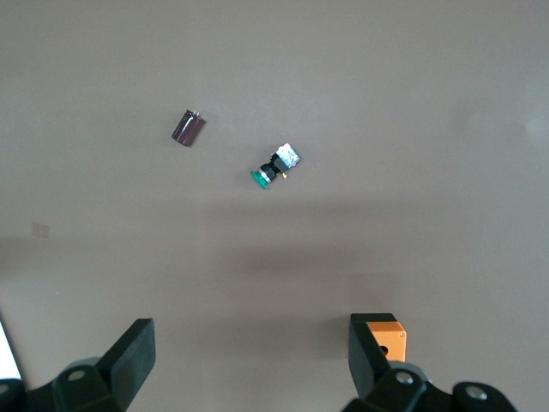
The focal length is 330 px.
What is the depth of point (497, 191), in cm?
55.4
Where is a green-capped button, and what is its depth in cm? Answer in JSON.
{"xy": [274, 167], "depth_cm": 53.1}
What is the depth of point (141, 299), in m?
0.589
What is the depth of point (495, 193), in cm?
55.5
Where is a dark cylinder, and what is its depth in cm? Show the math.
Position in the image: (188, 128)
Endpoints: (179, 143), (197, 113)
Span in the image = √((197 − 179)² + (143 − 113)²) = 35 px
Physical span ≈ 5.5 cm
Depth = focal length × physical span / span in the image = 330 × 5.5 / 35 = 51.9 cm
